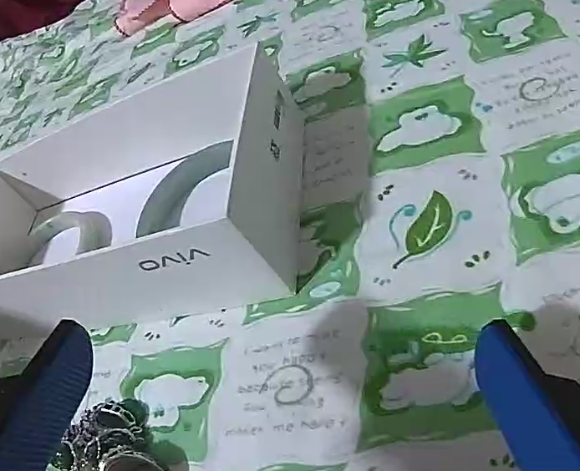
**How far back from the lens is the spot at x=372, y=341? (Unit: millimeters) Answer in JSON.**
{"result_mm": 149}

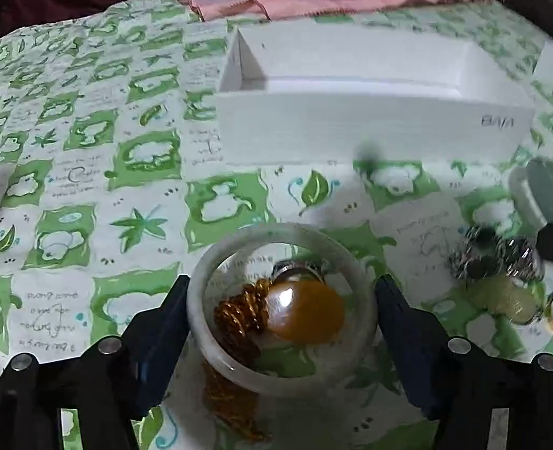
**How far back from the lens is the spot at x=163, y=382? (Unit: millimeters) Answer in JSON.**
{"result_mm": 81}

